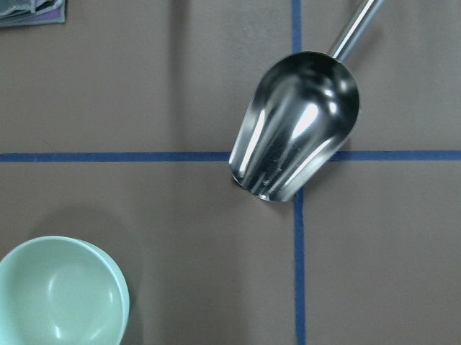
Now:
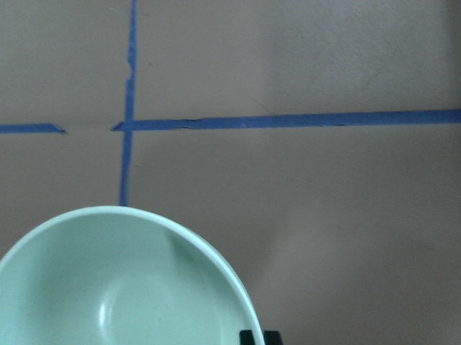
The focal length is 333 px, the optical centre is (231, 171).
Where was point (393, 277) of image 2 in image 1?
[133, 265]
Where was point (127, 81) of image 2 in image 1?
out of view
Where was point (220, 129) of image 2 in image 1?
[18, 162]
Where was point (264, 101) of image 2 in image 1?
[50, 142]
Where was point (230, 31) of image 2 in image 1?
[26, 86]
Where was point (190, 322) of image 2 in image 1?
out of view
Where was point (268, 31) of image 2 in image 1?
[53, 89]
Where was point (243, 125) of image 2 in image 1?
[35, 159]
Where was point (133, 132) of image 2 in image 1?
out of view
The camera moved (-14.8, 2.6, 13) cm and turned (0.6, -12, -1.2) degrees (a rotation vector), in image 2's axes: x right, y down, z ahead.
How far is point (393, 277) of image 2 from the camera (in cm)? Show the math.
Same point in image 1: (133, 265)
Lens distortion: small
Corrected for the turn = (133, 265) rotated by (-0.6, 12, 1.2) degrees = (203, 264)
Parallax in x = 203 - 393 = -190 px
Pixels from centre = 203 - 231 = -28 px
Depth = (focal length * move right - pixels from centre * move ahead) / parallax = (333 * (-14.8) - (-28) * 13) / (-190) = (-4928.4 - (-364)) / (-190) = -4564.4 / (-190) = 24.0 cm
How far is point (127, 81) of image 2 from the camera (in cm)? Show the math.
Same point in image 1: out of view, so can't triangulate
Depth by eye ≈ 32.1 cm
